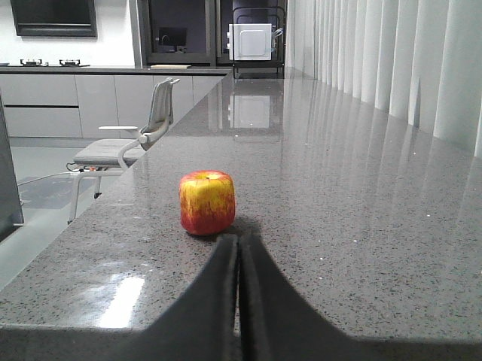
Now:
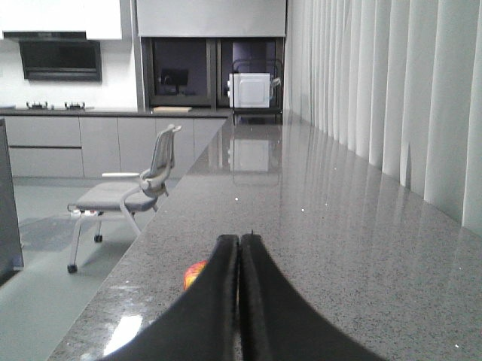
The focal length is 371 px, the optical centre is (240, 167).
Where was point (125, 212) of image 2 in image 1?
[124, 167]
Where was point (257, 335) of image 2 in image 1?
on the gripper
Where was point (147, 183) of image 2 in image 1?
[145, 136]
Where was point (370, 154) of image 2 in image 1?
[377, 98]
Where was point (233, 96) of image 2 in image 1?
[233, 48]
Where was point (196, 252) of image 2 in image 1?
hidden
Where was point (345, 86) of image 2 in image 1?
[351, 29]
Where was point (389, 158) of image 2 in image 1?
[397, 99]
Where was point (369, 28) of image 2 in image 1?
out of view
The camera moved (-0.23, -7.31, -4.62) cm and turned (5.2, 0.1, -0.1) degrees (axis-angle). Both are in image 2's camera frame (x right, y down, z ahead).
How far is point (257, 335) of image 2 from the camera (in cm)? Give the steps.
In image 1: it moves with the camera, so can't triangulate
Depth: about 7.2 cm
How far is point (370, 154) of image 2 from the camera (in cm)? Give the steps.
In image 1: (377, 98)
Lens distortion: small
Without the rotation = (377, 98) rotated by (-5.2, -0.1, 0.1) degrees = (375, 133)
Parallax in y = 133 - 154 = -21 px
Pixels from centre = 133 - 167 = -34 px
Depth = (focal length * move down - pixels from centre * move ahead) / parallax = (371 * (-7.31) - (-34) * (-4.62)) / (-21) = (-2712.01 - 157.08) / (-21) = -2869.09 / (-21) = 136.6 cm
